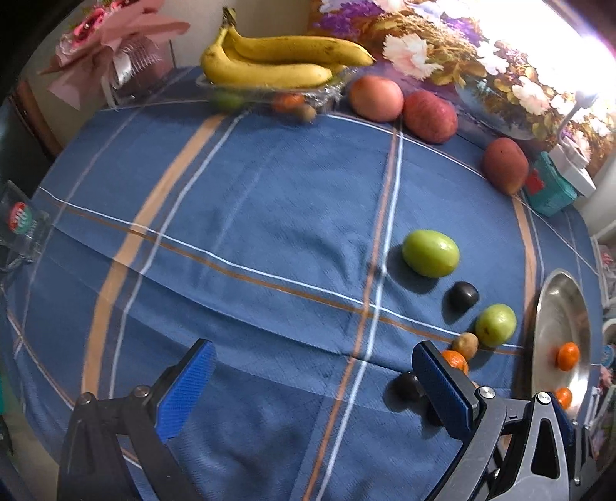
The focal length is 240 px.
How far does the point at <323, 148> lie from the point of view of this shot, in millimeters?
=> approx. 228 mm
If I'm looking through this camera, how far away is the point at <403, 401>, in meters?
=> approx. 0.154 m
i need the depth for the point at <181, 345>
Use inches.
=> approx. 6.1 in
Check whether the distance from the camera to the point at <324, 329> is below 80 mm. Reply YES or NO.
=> NO
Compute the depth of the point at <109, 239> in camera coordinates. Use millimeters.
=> approx. 176 mm
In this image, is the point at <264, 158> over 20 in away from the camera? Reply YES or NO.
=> NO
